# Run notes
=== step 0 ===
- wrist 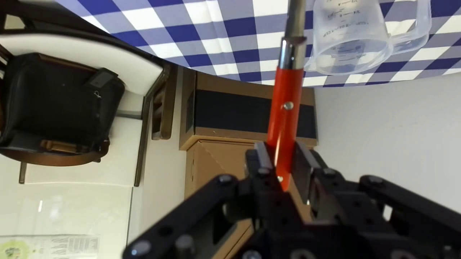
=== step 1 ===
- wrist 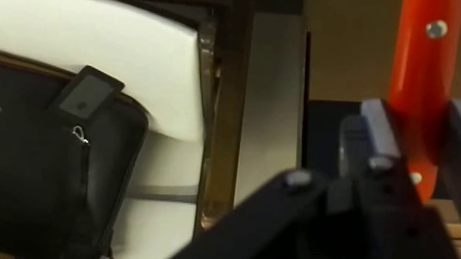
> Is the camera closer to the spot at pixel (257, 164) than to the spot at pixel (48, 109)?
No.
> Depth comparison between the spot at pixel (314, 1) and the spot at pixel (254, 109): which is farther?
The spot at pixel (254, 109).
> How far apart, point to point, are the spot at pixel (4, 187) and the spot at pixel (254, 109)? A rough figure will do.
45 cm.
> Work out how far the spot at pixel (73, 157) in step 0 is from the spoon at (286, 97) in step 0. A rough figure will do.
97 cm.
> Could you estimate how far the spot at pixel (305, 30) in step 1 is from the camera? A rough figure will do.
89 cm.
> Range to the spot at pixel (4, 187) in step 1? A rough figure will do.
89 cm.
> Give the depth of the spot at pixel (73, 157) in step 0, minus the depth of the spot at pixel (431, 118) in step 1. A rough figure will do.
76 cm.
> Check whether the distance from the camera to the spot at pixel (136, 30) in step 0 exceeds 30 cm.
Yes.
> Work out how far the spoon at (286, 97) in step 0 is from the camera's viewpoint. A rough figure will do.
14 cm.
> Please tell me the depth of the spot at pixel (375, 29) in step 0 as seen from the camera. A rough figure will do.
27 cm.
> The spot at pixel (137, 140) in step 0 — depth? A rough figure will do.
116 cm.
